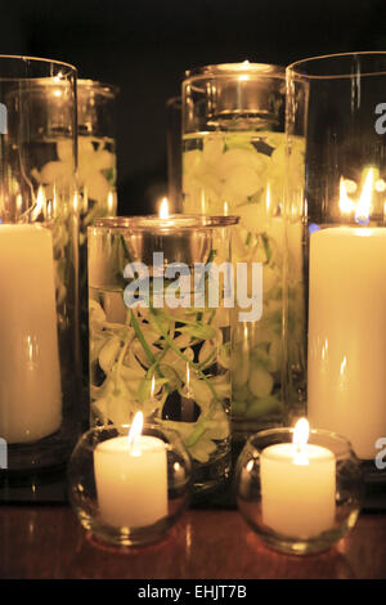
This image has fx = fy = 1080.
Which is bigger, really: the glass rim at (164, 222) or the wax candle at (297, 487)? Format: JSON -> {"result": "glass rim"}
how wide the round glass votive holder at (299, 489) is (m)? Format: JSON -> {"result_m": 0.087}
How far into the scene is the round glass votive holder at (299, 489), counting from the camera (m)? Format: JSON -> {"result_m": 0.703}
